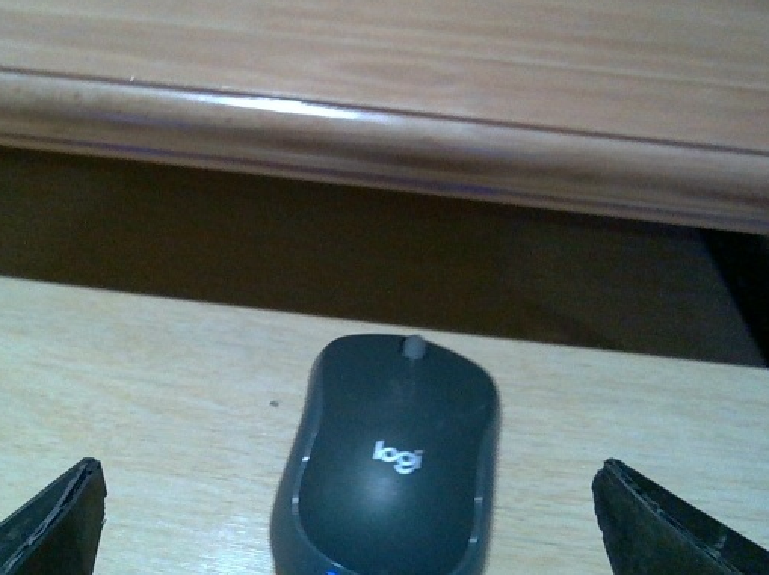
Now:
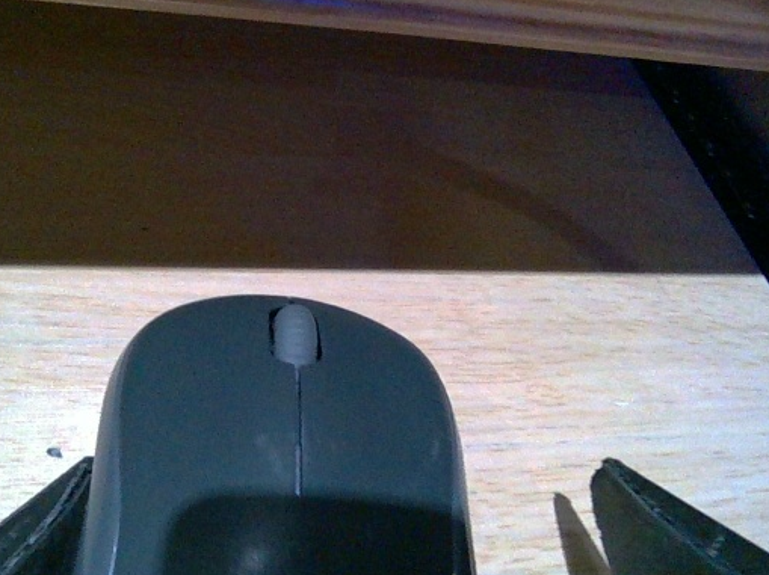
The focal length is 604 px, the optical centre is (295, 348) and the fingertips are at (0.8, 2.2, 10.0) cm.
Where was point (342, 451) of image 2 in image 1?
[433, 393]
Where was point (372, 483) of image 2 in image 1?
[445, 408]
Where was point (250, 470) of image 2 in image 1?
[384, 392]
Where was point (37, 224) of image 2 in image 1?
[278, 288]
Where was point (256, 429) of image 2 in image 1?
[389, 378]
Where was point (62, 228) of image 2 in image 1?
[292, 292]
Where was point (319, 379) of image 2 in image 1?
[424, 365]
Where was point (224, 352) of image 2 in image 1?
[376, 351]
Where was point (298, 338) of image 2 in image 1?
[415, 349]
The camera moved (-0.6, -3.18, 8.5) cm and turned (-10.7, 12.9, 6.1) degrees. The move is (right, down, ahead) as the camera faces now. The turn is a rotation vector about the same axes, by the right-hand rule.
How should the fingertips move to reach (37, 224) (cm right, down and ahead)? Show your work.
Same point in image 1: (278, 288)
Lens distortion: small
With the camera's turn undone = (278, 288) rotated by (10.7, -12.9, -6.1) degrees = (122, 176)
Disparity in x = 122 - 37 = 85 px
Pixels from centre = 122 - 295 = -173 px
Depth = (focal length × move right - pixels from centre × move ahead) / disparity = (604 × (-0.6) - (-173) × 8.5) / 85 = (-362.4 - (-1470.5)) / 85 = 1108.1 / 85 = 13.0 cm
Right of the camera = (x - centre x) × depth / focal length = (37 - 295) × 13.0 / 604 = -5.6 cm
Down from the camera = (y - centre y) × depth / focal length = (224 - 348) × 13.0 / 604 = -2.7 cm
From the fingertips = (right, down, depth) - fingertips = (-5.6, -2.7, 13.0) - (0.8, 2.2, 10.0) = (-6.4, -4.9, 3.0) cm
Would closing now pinch that exact spot? no
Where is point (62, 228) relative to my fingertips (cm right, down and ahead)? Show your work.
Same point in image 1: (292, 292)
Lens distortion: small
With the camera's turn undone = (292, 292) rotated by (10.7, -12.9, -6.1) degrees = (138, 179)
Disparity in x = 138 - 62 = 76 px
Pixels from centre = 138 - 295 = -157 px
Depth = (focal length × move right - pixels from centre × move ahead) / disparity = (604 × (-0.6) - (-157) × 8.5) / 76 = (-362.4 - (-1334.5)) / 76 = 972.1 / 76 = 12.8 cm
Right of the camera = (x - centre x) × depth / focal length = (62 - 295) × 12.8 / 604 = -4.9 cm
Down from the camera = (y - centre y) × depth / focal length = (228 - 348) × 12.8 / 604 = -2.5 cm
From the fingertips = (right, down, depth) - fingertips = (-4.9, -2.5, 12.8) - (0.8, 2.2, 10.0) = (-5.7, -4.7, 2.8) cm
Would closing now pinch that exact spot? no
